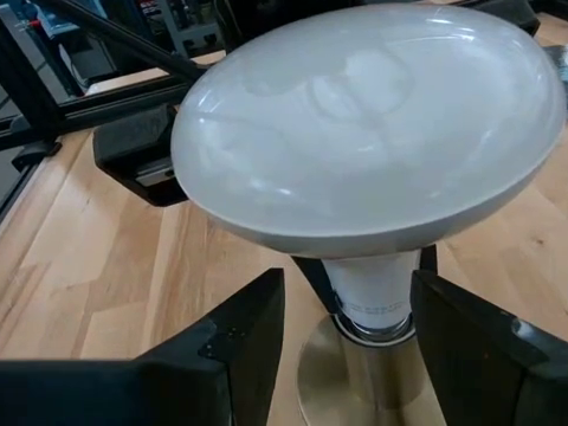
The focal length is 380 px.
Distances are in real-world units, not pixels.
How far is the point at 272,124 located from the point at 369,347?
3.83 inches

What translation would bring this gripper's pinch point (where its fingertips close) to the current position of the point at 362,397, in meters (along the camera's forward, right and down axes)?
(0.087, 0.022, 0.076)

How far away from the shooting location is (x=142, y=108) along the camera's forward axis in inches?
21.75

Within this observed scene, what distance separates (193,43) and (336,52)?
2413 mm

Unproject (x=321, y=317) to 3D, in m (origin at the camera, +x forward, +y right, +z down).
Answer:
(0.245, 0.024, 0.067)

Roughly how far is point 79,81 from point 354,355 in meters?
2.617

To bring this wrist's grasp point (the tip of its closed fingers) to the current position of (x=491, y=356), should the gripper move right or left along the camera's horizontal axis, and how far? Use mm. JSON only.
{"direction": "right", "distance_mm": 18}

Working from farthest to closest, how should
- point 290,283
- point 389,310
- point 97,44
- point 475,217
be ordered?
point 97,44 > point 290,283 > point 389,310 > point 475,217

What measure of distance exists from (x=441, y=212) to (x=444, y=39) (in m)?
0.051

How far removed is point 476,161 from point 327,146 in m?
0.032

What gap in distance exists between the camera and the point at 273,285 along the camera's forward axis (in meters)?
0.090

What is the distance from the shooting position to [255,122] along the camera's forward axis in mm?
95

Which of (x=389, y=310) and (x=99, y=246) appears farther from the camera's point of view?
(x=99, y=246)

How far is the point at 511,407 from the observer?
5.9 centimetres

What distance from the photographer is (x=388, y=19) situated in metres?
0.108

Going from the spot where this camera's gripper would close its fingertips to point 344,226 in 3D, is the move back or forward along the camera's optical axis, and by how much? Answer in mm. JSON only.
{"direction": "back", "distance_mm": 30}

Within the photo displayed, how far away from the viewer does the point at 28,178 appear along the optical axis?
48.3cm

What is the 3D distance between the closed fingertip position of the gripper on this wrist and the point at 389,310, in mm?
34

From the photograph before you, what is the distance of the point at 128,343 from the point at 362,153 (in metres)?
0.242

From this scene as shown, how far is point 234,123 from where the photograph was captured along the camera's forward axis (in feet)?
0.317

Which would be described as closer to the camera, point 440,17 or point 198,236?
point 440,17

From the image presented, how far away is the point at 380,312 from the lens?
5.22 inches

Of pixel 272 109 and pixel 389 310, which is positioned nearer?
pixel 272 109

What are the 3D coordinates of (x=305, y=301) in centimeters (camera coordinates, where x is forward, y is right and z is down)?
(25.7, 1.5, 5.9)

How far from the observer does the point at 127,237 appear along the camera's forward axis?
1.162 ft

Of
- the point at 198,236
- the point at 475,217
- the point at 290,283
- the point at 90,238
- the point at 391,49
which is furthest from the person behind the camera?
the point at 90,238

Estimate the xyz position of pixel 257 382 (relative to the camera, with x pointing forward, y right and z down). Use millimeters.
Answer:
(75, -5, 33)
